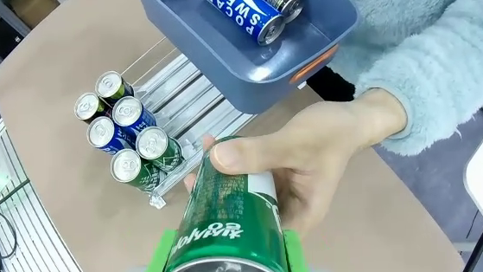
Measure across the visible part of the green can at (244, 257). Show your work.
Physical size ≈ 4.4 cm
Edges: (176, 237), (288, 271)
Apparent size = sqrt((288 - 176)^2 + (271 - 237)^2) = 117 px
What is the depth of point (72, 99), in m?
0.667
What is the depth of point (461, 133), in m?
1.374
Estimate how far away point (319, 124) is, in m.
0.213
